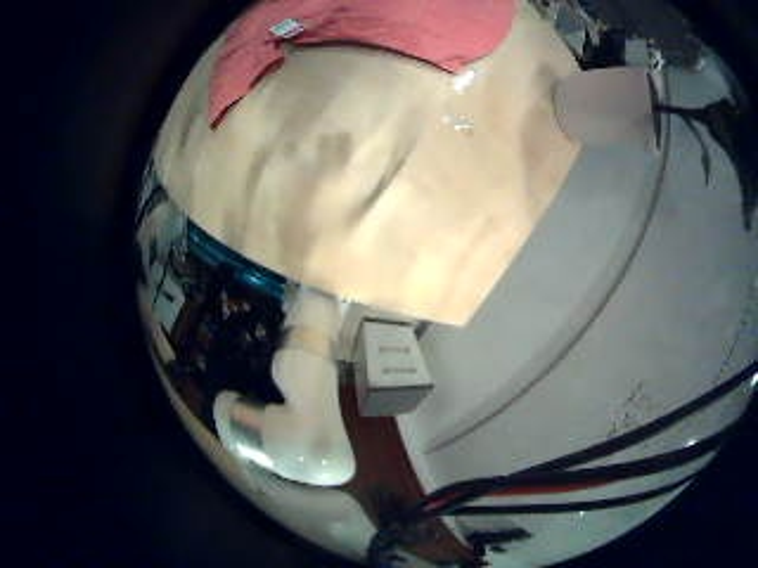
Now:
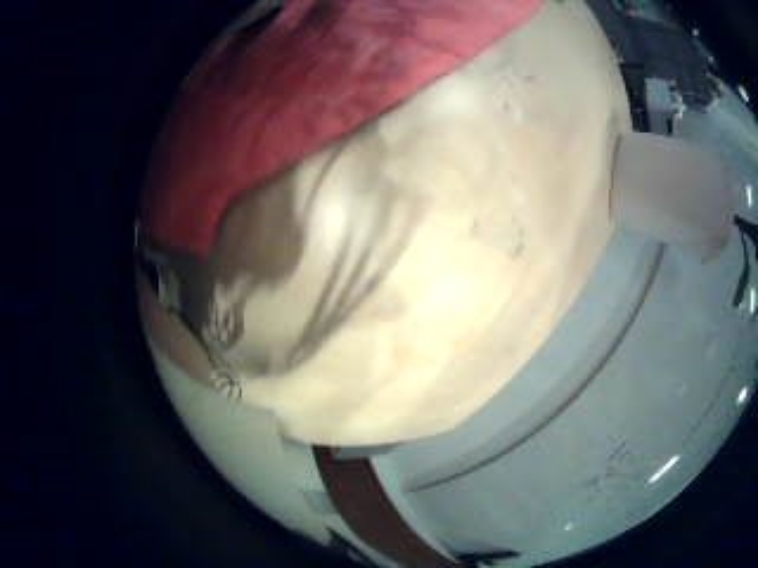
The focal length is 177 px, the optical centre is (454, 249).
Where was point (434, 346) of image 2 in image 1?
[433, 180]
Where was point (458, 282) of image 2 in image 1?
[441, 142]
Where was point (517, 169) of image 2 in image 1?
[461, 98]
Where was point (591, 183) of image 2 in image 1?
[525, 106]
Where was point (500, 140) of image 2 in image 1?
[451, 89]
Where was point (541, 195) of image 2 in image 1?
[479, 109]
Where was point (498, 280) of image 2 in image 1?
[463, 147]
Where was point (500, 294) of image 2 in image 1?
[467, 157]
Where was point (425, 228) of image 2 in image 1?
[425, 117]
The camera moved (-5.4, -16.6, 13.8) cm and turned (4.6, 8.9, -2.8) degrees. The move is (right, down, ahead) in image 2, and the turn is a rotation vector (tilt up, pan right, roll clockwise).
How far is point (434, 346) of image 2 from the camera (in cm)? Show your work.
Match in image 1: (433, 180)
Lens distortion: too large to triangulate
Depth: about 12.8 cm
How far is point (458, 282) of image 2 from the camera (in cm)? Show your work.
Match in image 1: (441, 142)
Lens distortion: too large to triangulate
Depth: about 11.3 cm
